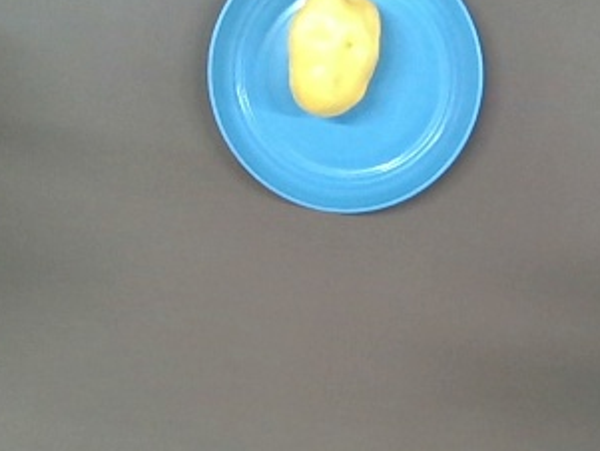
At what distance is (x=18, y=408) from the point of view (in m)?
0.677

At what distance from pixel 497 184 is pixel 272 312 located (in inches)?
8.17

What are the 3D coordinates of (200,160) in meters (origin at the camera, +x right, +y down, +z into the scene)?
(-0.075, -0.051, 0.611)

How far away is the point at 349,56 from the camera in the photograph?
1.710ft

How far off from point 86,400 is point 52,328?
0.067 m

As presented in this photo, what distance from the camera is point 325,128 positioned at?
588 millimetres

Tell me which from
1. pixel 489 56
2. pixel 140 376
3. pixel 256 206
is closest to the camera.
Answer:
pixel 489 56

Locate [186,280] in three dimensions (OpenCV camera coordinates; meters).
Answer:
(-0.089, 0.043, 0.635)

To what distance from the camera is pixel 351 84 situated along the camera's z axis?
1.741ft

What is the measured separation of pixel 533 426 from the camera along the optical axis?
0.633 m

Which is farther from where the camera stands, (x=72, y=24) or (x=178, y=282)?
(x=178, y=282)

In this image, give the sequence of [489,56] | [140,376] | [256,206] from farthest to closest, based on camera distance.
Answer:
[140,376]
[256,206]
[489,56]

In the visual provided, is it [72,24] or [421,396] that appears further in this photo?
[421,396]

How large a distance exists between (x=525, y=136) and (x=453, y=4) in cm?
11.5

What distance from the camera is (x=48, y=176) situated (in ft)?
2.059

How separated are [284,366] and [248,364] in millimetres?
29

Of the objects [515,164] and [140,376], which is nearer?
[515,164]

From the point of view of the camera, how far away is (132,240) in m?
0.632

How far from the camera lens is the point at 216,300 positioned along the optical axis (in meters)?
0.636

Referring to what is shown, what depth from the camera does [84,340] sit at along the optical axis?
657 millimetres

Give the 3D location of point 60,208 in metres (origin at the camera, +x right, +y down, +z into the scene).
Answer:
(-0.186, -0.014, 0.633)

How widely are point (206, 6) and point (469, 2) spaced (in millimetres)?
197

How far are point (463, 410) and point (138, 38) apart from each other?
39.3 centimetres
